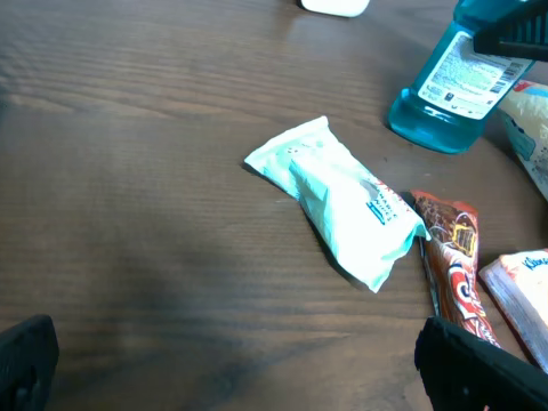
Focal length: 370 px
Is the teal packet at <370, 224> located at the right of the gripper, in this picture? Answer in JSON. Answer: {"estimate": true}
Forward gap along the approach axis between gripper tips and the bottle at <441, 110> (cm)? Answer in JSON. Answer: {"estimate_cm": 23.1}
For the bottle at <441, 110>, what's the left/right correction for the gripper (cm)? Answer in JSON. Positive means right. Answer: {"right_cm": 16.8}
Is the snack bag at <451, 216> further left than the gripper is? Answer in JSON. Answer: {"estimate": false}
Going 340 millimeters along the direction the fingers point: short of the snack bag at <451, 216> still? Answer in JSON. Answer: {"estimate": false}
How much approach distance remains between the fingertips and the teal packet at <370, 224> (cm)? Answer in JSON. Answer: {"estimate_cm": 13.0}
